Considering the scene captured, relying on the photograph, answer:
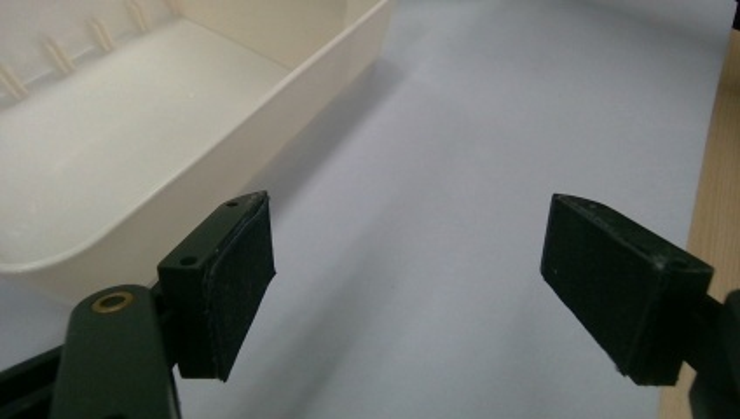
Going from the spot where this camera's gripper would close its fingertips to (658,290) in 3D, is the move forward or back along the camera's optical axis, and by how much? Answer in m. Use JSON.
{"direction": "back", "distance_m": 0.044}

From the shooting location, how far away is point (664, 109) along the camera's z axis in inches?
10.16

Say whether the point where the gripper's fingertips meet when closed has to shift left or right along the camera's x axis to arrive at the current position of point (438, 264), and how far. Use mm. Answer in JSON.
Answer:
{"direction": "right", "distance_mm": 22}

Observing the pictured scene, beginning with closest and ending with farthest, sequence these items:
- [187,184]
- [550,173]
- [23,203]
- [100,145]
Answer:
[187,184]
[23,203]
[100,145]
[550,173]

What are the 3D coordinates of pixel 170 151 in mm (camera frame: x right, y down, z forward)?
(-101, -30, 191)

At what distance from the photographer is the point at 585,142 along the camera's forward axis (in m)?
0.231

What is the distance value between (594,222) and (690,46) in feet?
1.110

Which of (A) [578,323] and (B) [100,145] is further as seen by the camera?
(B) [100,145]

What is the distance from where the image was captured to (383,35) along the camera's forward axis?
0.736 ft

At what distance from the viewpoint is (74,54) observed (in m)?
0.210

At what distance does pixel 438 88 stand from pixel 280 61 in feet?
0.333

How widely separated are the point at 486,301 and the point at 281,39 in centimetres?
19.0

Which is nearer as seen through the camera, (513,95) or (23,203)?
(23,203)

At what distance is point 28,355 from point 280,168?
0.120m

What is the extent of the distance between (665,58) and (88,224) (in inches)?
15.65

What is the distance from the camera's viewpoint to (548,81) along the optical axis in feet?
0.850

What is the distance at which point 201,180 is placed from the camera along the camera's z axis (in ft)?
0.442

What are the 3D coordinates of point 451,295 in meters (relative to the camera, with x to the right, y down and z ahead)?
(0.036, 0.038, 0.167)

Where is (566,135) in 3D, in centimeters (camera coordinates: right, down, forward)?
(12.1, -4.6, 23.2)

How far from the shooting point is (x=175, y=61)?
226 millimetres

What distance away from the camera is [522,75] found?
0.259 metres

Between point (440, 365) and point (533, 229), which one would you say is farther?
point (533, 229)

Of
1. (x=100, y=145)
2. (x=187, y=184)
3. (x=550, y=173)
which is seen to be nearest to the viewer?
(x=187, y=184)

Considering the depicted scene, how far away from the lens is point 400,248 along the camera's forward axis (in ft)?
0.578

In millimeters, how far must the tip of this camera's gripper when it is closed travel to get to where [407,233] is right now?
71

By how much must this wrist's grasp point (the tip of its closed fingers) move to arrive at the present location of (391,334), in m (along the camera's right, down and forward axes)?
(-0.001, 0.049, 0.043)

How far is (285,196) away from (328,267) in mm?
43
